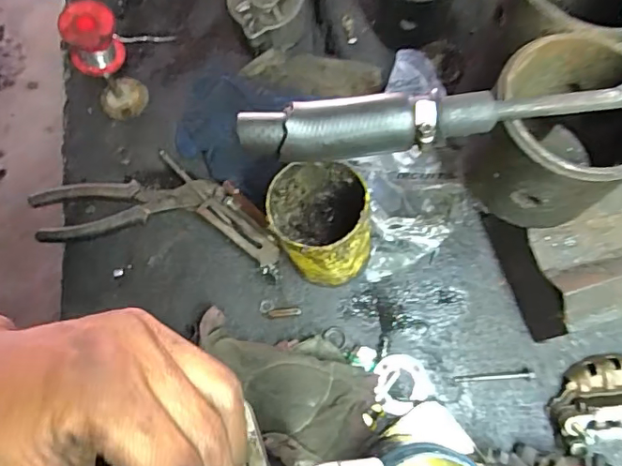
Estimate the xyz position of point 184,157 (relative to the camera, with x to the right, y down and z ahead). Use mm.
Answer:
(-127, -77, 535)

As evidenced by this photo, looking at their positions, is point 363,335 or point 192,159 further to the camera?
point 192,159

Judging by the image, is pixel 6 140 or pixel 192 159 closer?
pixel 192 159

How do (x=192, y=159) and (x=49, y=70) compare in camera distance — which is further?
(x=49, y=70)

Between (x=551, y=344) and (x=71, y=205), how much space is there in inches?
18.16

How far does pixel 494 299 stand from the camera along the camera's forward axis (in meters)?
0.472

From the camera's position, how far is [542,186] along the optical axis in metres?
0.281

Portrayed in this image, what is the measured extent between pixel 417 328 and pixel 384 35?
30.8 centimetres

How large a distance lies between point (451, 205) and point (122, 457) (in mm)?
364

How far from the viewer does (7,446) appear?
181 millimetres

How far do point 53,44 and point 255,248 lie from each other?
143.6 cm

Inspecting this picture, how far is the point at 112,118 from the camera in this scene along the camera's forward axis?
0.552m

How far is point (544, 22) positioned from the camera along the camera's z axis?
0.975 ft

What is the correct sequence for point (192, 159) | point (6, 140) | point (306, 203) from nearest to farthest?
point (306, 203) → point (192, 159) → point (6, 140)

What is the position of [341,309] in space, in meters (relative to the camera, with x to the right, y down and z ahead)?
(0.027, 0.068, 0.472)

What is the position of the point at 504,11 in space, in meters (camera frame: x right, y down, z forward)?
(0.127, -0.145, 0.342)

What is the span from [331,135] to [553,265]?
0.237 m

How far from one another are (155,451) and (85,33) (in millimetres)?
474

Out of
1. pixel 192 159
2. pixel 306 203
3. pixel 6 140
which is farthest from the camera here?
pixel 6 140

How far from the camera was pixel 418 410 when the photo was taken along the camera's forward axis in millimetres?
437

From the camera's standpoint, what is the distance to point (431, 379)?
1.478ft

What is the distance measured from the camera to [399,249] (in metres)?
0.470

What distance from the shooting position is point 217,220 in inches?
18.97
